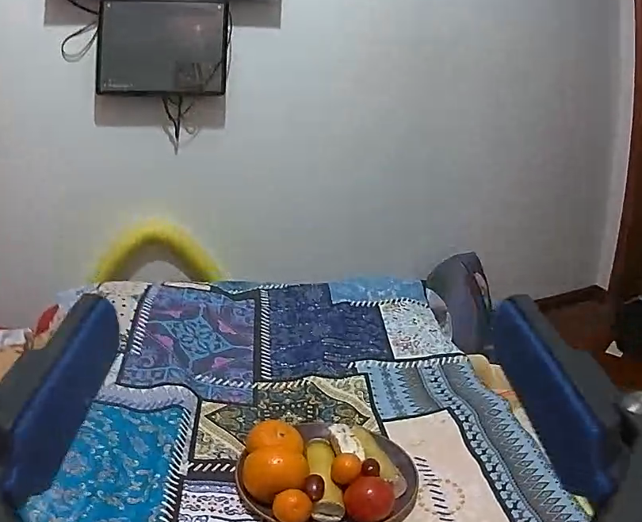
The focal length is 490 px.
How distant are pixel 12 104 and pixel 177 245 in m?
0.704

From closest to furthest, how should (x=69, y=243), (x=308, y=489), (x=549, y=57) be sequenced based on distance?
1. (x=308, y=489)
2. (x=69, y=243)
3. (x=549, y=57)

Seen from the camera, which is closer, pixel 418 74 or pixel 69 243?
pixel 69 243

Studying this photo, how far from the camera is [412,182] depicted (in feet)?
5.673

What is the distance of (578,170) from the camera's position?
6.559 ft

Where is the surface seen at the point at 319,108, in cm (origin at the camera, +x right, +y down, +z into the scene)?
(-0.5, -49.5, 153.5)

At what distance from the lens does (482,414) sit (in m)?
0.615

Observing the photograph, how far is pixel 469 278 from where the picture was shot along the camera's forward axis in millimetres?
1709

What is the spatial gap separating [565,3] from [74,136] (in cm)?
200.4

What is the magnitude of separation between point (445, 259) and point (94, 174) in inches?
51.95

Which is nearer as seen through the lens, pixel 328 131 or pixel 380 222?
pixel 328 131

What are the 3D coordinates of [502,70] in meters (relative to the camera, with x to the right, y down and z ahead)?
(0.716, -0.714, 1.699)

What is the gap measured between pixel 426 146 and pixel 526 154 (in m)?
0.504

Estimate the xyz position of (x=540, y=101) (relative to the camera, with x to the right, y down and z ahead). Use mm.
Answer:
(922, -627, 1804)

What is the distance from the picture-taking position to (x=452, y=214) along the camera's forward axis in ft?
6.011

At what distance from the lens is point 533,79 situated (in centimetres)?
175.8

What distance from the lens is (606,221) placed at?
2.158 m

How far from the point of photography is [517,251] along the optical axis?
201.5 cm

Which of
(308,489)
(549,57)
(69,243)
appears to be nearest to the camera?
(308,489)

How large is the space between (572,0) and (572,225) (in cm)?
103.7

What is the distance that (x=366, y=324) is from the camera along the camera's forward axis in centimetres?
82.4

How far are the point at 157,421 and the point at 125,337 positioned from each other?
7.27 inches

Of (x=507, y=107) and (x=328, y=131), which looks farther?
(x=507, y=107)
